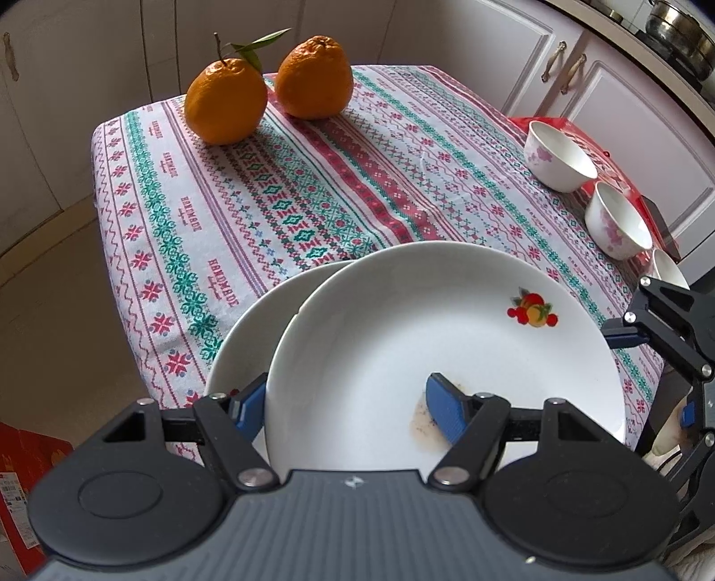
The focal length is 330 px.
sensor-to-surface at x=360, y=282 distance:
0.162 metres
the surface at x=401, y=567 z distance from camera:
0.038 metres
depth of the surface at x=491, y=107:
0.453 metres
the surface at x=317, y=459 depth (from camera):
0.132 metres
